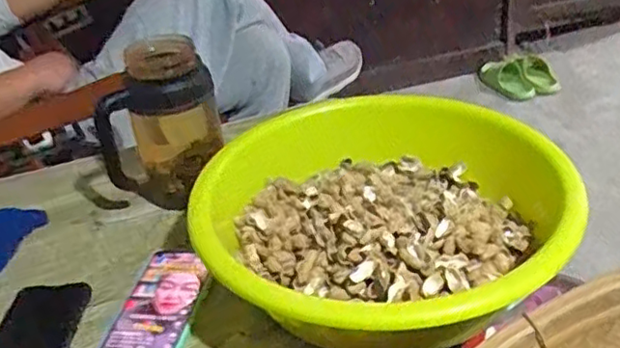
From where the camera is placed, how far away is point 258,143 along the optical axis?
2.168 feet

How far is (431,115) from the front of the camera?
70.3cm

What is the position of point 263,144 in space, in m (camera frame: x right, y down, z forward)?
(-0.049, -0.031, 0.664)

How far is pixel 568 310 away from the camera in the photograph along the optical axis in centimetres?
39.6

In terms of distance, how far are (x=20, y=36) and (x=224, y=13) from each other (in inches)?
20.45

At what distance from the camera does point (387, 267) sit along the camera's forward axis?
49.7 centimetres

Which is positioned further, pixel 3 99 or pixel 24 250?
pixel 3 99

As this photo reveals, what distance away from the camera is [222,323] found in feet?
1.915

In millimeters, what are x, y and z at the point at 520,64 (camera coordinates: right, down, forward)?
(700, -367, 2090)

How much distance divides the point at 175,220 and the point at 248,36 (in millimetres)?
546

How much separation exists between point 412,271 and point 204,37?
74.3 cm

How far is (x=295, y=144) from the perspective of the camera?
68.5cm

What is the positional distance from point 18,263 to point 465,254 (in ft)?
1.539

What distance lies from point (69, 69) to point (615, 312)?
0.910m

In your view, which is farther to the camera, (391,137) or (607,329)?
(391,137)

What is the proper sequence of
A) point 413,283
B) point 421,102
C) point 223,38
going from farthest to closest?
point 223,38 → point 421,102 → point 413,283

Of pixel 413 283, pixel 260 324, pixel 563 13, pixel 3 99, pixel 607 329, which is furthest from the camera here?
pixel 563 13

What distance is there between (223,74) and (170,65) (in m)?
0.491

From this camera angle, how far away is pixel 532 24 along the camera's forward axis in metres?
2.276

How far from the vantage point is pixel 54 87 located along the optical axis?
3.406ft

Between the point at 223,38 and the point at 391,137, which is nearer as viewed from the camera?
the point at 391,137

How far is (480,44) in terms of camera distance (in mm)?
2238

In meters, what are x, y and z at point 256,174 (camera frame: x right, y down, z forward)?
(-0.056, 0.000, 0.661)
